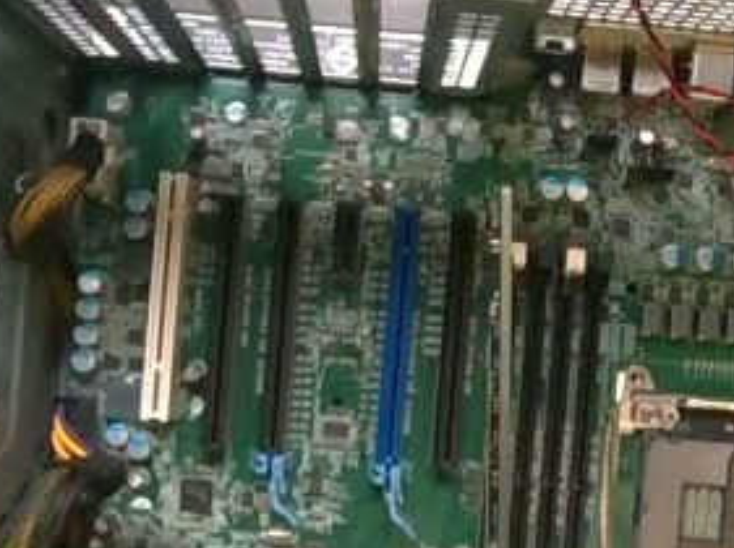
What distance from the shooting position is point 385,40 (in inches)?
12.63

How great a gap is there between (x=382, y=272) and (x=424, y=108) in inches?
2.43

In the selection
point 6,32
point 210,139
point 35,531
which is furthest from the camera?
point 210,139

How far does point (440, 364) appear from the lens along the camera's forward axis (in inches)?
14.37

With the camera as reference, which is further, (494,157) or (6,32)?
(494,157)

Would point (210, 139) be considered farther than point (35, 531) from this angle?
Yes

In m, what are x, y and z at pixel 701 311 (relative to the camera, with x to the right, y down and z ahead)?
(0.121, 0.014, 0.366)

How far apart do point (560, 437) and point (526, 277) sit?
0.059 m

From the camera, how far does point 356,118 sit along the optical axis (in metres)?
0.378

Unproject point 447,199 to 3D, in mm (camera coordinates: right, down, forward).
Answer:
(30, -27, 375)

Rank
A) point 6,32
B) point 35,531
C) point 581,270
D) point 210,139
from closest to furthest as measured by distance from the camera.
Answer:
point 35,531 → point 6,32 → point 581,270 → point 210,139

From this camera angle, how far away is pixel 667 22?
0.337m

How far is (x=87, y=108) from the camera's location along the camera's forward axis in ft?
1.238

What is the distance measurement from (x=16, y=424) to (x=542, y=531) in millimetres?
186

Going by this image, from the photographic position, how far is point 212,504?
369 mm

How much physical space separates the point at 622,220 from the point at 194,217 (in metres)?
0.155

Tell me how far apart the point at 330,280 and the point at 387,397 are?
48 millimetres

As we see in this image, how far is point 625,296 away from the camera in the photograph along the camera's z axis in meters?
0.372

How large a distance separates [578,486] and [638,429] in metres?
0.030

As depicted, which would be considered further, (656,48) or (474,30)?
(656,48)

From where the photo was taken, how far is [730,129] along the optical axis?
1.225 feet

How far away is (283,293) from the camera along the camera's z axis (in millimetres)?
364

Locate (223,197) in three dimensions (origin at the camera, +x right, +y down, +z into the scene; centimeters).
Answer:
(-5.0, -2.7, 36.7)
